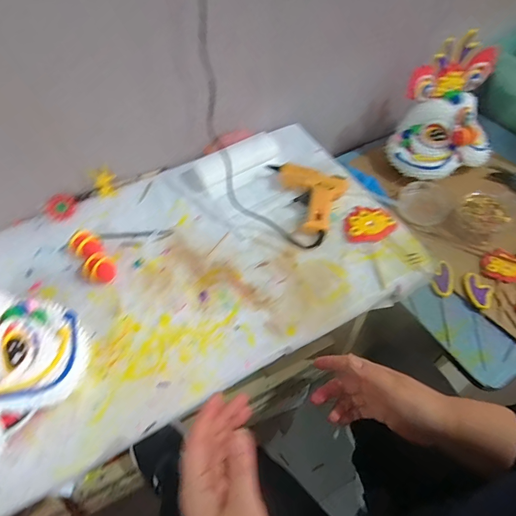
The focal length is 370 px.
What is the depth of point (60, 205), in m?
0.647
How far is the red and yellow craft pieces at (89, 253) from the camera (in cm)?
58.6
